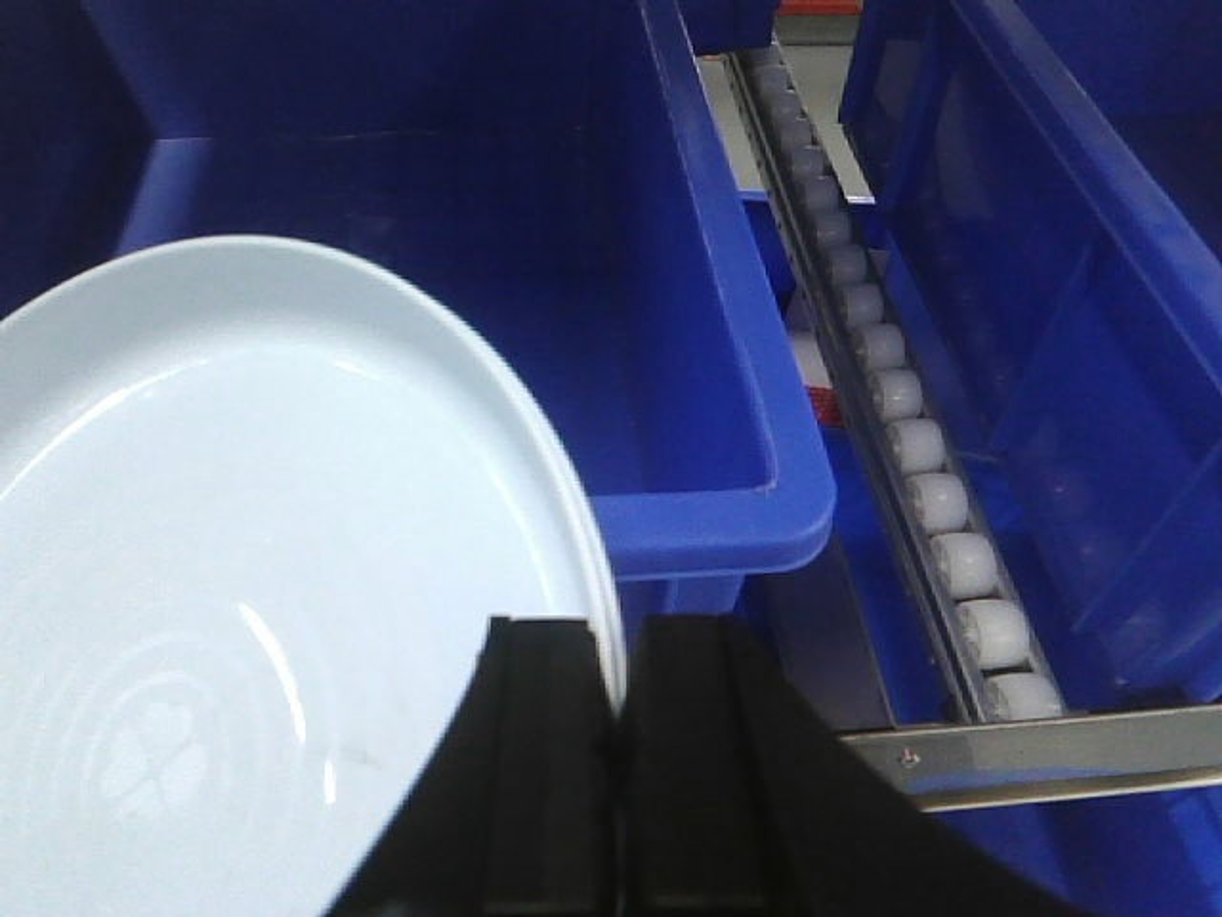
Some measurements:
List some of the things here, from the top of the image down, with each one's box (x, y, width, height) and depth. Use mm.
1. blue plastic bin: [0, 0, 834, 627]; 627 mm
2. blue plastic bin: [842, 0, 380, 701]; 408 mm
3. metal roller track: [727, 52, 329, 670]; 474 mm

